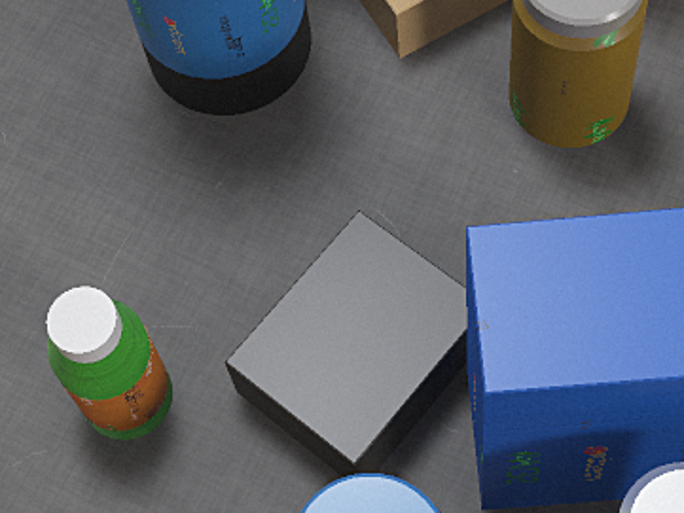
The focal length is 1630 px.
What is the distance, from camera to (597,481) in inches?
28.34

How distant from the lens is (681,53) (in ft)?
2.75

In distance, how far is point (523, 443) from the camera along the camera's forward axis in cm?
65.9

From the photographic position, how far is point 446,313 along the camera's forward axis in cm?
74.4

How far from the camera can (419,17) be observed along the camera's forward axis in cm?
82.3

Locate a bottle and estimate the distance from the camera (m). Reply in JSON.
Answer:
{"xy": [107, 364], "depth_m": 0.704}

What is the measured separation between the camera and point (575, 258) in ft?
2.02

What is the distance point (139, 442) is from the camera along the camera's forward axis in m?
0.78

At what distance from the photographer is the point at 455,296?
0.75 metres
